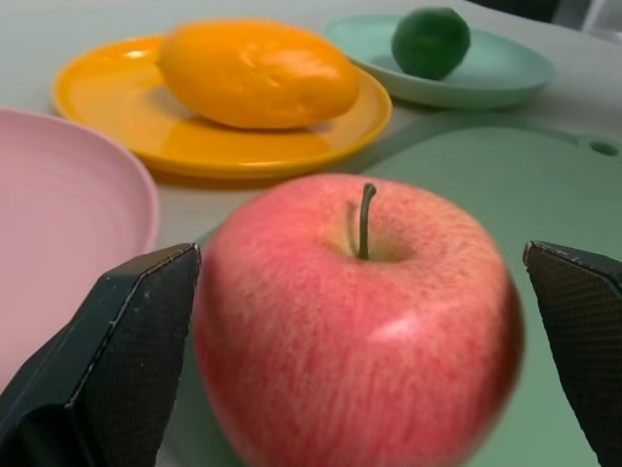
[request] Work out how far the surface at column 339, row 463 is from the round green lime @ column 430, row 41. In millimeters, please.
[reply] about 327 mm
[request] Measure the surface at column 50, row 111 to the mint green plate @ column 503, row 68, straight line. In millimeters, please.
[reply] about 352 mm
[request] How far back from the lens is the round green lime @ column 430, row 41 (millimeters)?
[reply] about 344 mm
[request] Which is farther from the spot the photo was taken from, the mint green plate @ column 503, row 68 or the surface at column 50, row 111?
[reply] the mint green plate @ column 503, row 68
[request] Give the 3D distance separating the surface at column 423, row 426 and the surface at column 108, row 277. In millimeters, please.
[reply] about 58 mm
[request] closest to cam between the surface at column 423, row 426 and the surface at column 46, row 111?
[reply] the surface at column 423, row 426
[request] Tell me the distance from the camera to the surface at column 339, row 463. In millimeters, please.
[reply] about 85 mm
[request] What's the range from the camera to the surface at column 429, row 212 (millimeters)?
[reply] about 111 mm
